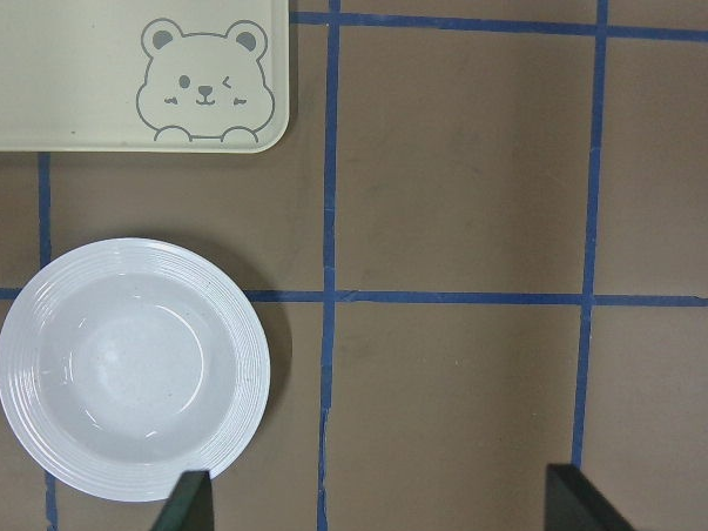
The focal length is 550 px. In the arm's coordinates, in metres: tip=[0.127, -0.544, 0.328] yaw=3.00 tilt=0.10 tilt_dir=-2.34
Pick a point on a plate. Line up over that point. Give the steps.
Plate: pixel (133, 361)
Going straight down, the gripper lands at: (327, 336)
Error right in the image ~ -0.171 m
Error up in the image ~ -0.016 m
Image right, in the arm's axes = (cos(yaw), sin(yaw)) = (cos(3.00), sin(3.00)) = (-0.990, 0.141)
Image up, in the arm's axes = (-sin(yaw), cos(yaw)) = (-0.141, -0.990)
Move = error right * image right + error up * image up = -0.171 * (-0.990, 0.141) + (-0.016) * (-0.141, -0.990) = (0.172, -0.008) m
New position = tip + move = (0.127, -0.544) + (0.172, -0.008) = (0.299, -0.552) m
Distance to move = sqrt(0.172**2 + (-0.008)**2) = 0.172 m
Lined up already (within 0.02 m)? 0.172 >= 0.02, so no
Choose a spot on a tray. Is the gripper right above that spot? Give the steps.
Tray: pixel (59, 75)
Going straight down, the gripper lands at: (327, 336)
Error right in the image ~ -0.221 m
Error up in the image ~ 0.228 m
Image right, in the arm's axes = (cos(yaw), sin(yaw)) = (cos(3.00), sin(3.00)) = (-0.990, 0.141)
Image up, in the arm's axes = (-sin(yaw), cos(yaw)) = (-0.141, -0.990)
Move = error right * image right + error up * image up = -0.221 * (-0.990, 0.141) + 0.228 * (-0.141, -0.990) = (0.187, -0.257) m
New position = tip + move = (0.127, -0.544) + (0.187, -0.257) = (0.314, -0.801) m
Distance to move = sqrt(0.187**2 + (-0.257)**2) = 0.318 m
Lined up (within 0.02 m)? 0.318 >= 0.02, so no
